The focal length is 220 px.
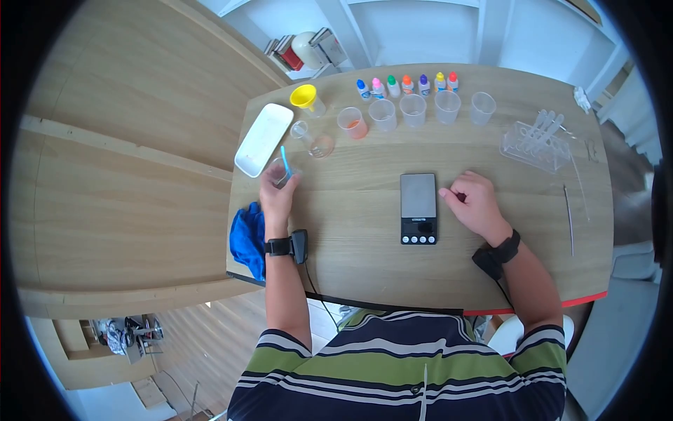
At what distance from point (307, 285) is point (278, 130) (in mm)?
402

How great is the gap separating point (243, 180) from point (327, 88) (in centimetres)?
34.9

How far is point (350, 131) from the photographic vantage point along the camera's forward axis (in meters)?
0.473

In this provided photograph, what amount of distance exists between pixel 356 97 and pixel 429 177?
0.275 m

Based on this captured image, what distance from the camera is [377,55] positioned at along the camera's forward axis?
113.8 cm

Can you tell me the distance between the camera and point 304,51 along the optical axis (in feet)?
3.753

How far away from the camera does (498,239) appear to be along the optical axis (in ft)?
0.969

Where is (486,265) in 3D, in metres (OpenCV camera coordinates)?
(0.275, 0.097, 0.322)

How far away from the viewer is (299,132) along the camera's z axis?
395mm

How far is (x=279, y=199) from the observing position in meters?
0.435

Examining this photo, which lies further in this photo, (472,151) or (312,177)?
(312,177)

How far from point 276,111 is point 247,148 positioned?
5.54 inches

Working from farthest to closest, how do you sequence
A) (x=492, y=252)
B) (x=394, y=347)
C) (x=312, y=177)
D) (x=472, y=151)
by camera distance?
(x=312, y=177), (x=472, y=151), (x=492, y=252), (x=394, y=347)

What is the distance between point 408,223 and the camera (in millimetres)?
399

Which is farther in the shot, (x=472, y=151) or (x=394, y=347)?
(x=472, y=151)

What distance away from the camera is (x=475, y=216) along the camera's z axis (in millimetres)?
313

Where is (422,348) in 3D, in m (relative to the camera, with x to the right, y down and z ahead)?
(0.126, 0.204, 0.260)

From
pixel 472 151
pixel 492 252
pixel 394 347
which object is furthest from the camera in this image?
pixel 472 151

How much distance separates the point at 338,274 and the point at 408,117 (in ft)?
1.233

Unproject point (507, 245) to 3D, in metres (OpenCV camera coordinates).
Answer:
(0.291, 0.055, 0.285)

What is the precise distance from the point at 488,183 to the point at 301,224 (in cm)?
40.8

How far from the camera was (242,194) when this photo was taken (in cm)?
58.5
